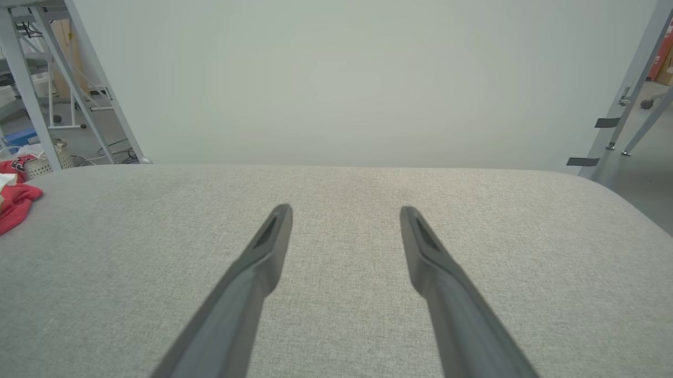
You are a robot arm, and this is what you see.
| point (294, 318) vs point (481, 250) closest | Point (294, 318) |
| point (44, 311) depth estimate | 243 mm |
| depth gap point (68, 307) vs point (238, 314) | 181 mm |
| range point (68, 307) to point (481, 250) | 411 mm |
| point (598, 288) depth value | 244 mm |
